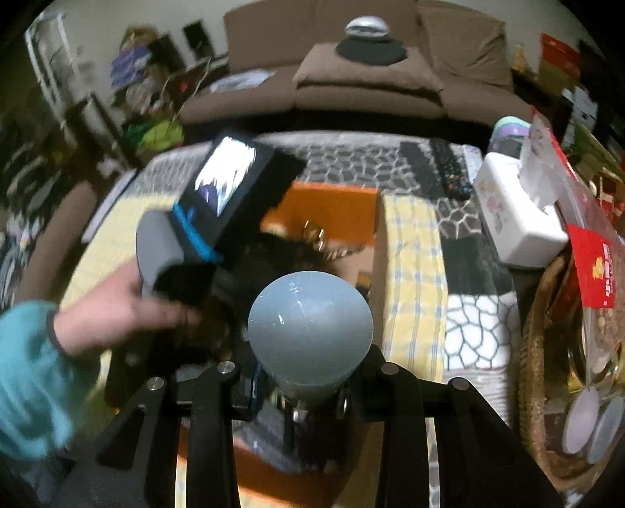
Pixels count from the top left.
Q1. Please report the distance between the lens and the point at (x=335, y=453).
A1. The point at (x=335, y=453) has a depth from the camera of 6.8 in.

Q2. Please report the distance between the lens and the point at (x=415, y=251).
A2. The point at (x=415, y=251) has a depth from the camera of 11.5 in.

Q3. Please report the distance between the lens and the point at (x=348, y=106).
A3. The point at (x=348, y=106) has a depth from the camera of 29.9 in.

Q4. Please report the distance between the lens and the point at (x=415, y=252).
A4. The point at (x=415, y=252) has a depth from the camera of 11.5 in.

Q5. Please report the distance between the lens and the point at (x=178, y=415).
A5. The point at (x=178, y=415) has a depth from the camera of 2.5 in.

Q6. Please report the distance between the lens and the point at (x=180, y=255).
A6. The point at (x=180, y=255) has a depth from the camera of 4.6 in.

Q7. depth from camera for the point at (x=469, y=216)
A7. Looking through the camera, the point at (x=469, y=216) is about 12.1 in away.

